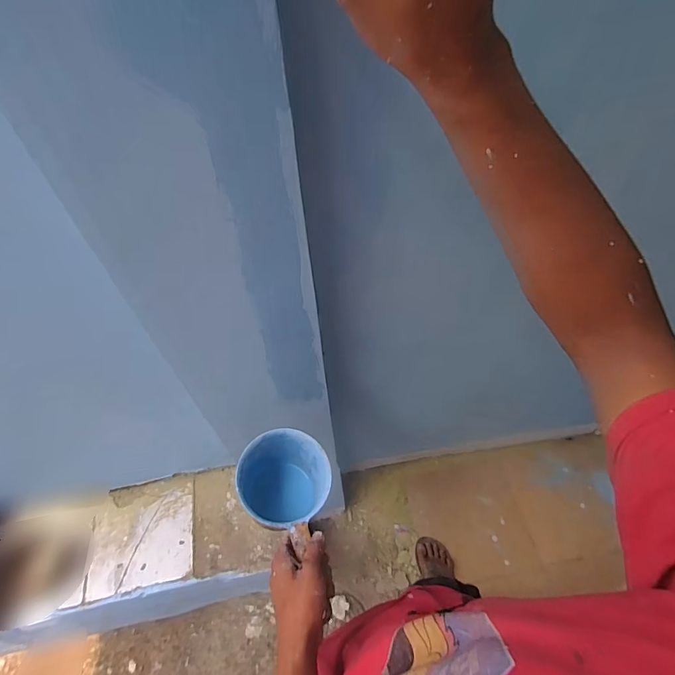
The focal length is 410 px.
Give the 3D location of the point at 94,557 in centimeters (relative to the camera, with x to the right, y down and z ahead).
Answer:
(-72.1, 65.4, 121.4)

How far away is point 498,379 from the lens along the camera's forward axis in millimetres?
1435

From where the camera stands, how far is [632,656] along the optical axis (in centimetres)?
21.4

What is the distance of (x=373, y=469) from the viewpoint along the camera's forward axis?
1.609 metres

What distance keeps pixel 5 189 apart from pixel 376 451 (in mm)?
1681

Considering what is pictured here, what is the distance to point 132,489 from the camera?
135.5cm

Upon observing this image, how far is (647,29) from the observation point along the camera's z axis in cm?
106.1

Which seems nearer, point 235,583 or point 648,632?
point 648,632

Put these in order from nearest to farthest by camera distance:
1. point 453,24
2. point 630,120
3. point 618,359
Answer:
point 453,24 < point 618,359 < point 630,120

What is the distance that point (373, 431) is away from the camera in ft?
4.967

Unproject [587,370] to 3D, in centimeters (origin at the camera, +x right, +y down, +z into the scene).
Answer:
(20.3, 2.7, 33.2)

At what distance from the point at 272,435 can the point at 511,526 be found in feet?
3.901

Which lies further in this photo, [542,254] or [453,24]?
[542,254]

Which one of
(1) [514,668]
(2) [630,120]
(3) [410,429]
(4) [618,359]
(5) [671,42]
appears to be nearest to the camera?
(1) [514,668]

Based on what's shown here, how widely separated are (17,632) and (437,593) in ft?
4.351

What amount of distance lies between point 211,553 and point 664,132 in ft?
5.675

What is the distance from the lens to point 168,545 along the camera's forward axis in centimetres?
121.9

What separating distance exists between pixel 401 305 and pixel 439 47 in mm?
1159

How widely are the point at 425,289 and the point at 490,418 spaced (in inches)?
21.33

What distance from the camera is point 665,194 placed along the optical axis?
3.764 ft

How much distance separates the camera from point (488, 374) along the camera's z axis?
1.433 metres

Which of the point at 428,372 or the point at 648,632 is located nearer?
the point at 648,632

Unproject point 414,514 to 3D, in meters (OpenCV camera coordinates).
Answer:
(0.288, 0.658, 1.522)
